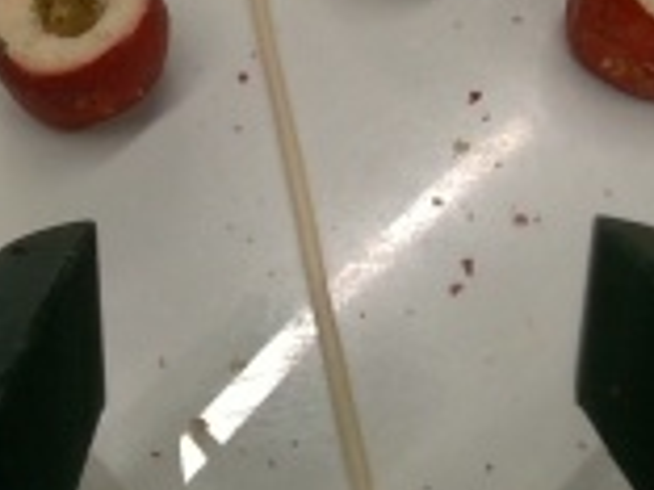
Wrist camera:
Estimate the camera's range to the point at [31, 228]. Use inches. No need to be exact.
around 6 inches

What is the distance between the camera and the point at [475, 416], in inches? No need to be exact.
around 5 inches

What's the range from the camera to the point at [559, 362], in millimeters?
around 139 millimeters

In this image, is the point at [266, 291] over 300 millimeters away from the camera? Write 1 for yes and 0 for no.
0

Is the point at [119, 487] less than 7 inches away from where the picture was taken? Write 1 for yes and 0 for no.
1

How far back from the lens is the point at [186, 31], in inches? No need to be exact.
around 6 inches

